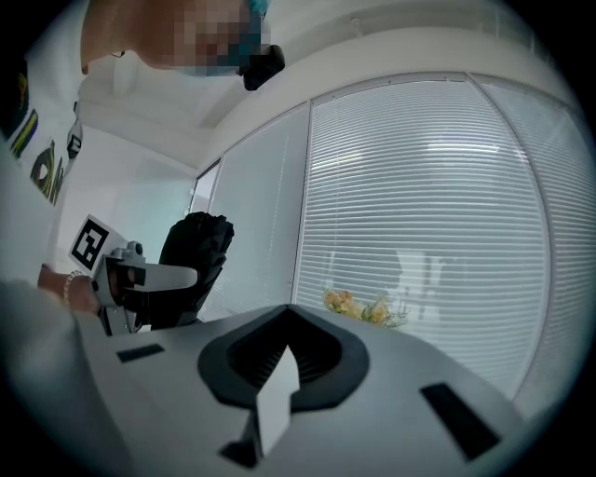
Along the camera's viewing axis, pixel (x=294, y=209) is 26.6 in out.
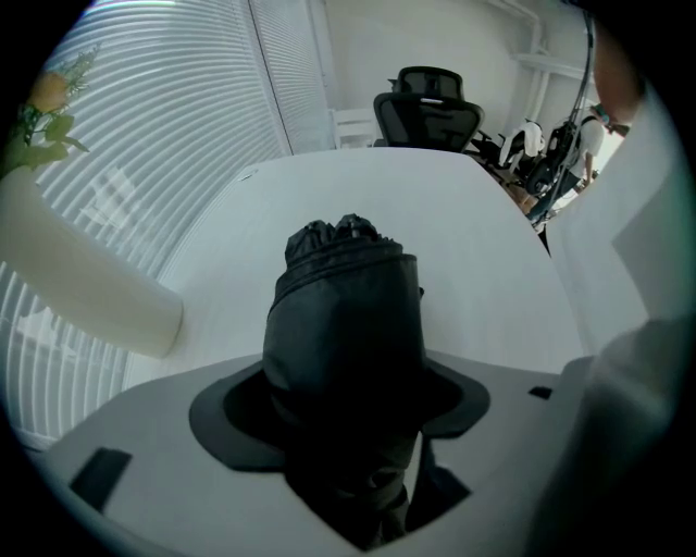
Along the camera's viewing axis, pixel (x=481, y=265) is 5.3 in out.
